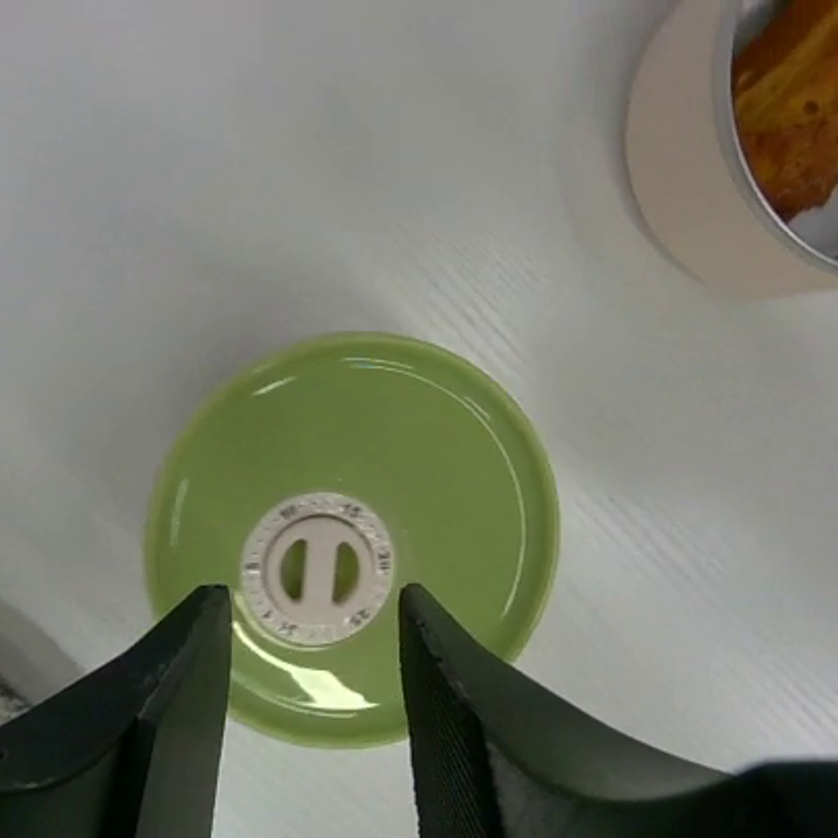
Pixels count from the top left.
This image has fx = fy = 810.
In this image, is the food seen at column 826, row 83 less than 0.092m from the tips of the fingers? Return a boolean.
false

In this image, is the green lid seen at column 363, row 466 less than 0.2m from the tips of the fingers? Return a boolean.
true

